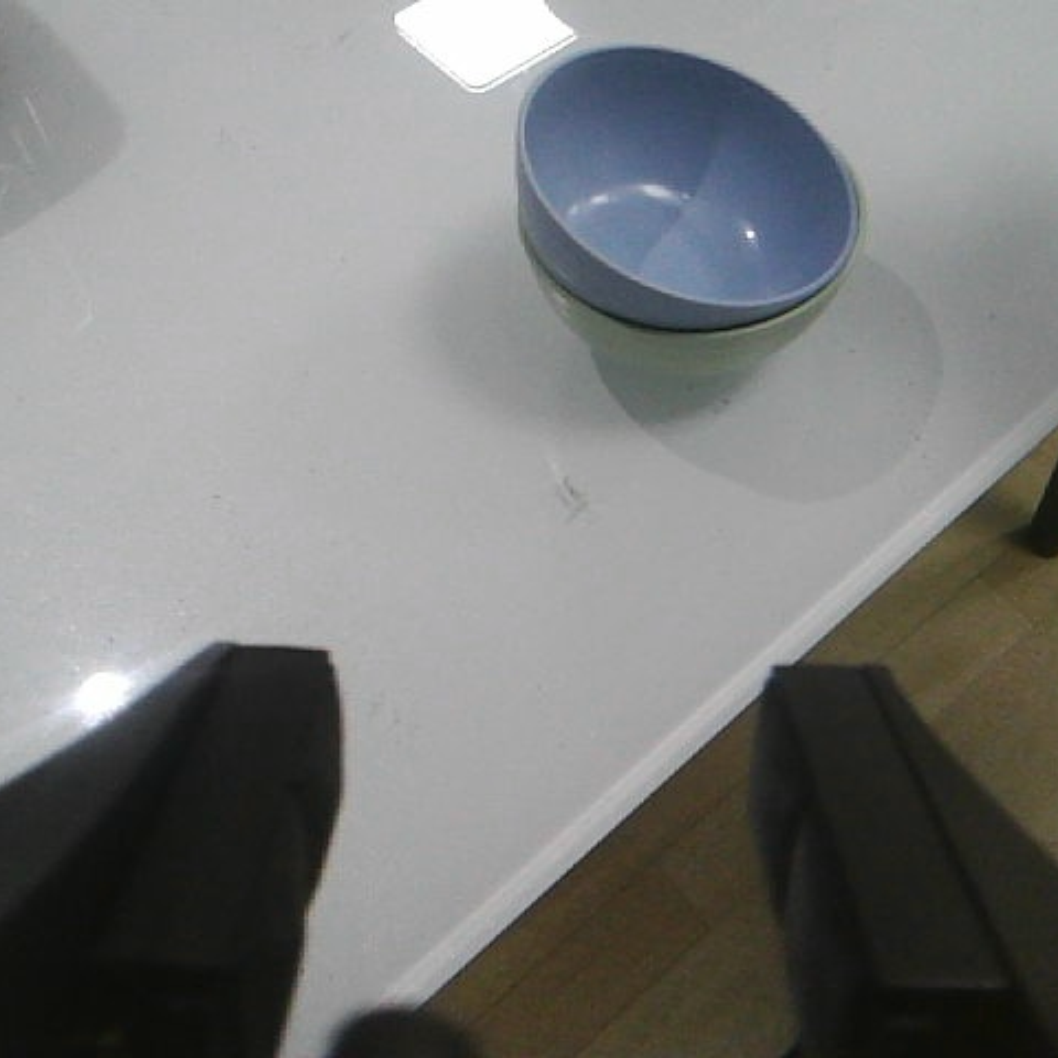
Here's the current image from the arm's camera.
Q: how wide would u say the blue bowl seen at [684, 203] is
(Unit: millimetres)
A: Roughly 131 millimetres.
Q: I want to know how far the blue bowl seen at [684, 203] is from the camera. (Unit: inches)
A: Roughly 18.3 inches.
